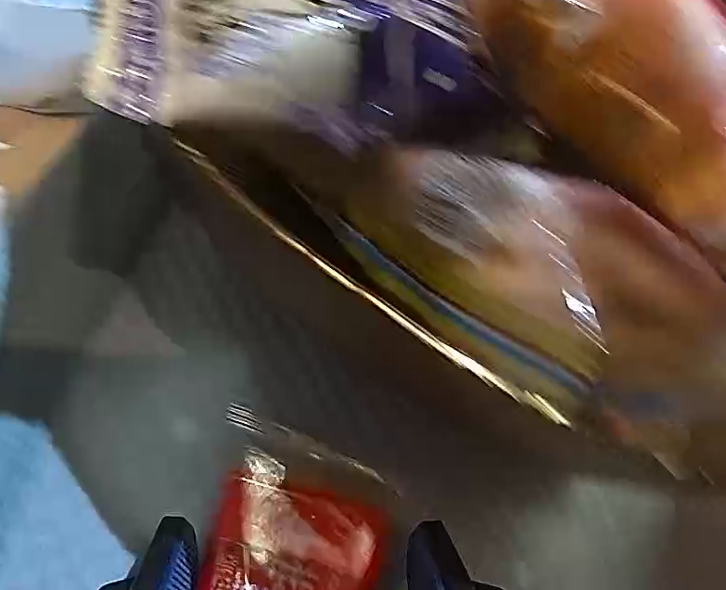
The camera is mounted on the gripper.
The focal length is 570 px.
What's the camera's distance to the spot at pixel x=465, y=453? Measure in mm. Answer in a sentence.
The distance from the camera to the spot at pixel x=465, y=453 is 151 millimetres.
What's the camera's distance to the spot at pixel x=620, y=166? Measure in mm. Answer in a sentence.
The distance from the camera to the spot at pixel x=620, y=166 is 99 millimetres.
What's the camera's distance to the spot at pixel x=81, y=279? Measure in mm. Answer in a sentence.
The distance from the camera to the spot at pixel x=81, y=279 is 131 millimetres.
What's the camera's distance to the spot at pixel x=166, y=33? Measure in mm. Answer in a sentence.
The distance from the camera to the spot at pixel x=166, y=33 is 92 millimetres.
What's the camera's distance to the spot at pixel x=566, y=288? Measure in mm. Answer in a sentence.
The distance from the camera to the spot at pixel x=566, y=288 is 86 millimetres.
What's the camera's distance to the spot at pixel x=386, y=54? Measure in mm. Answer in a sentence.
The distance from the camera to the spot at pixel x=386, y=54 is 99 millimetres.
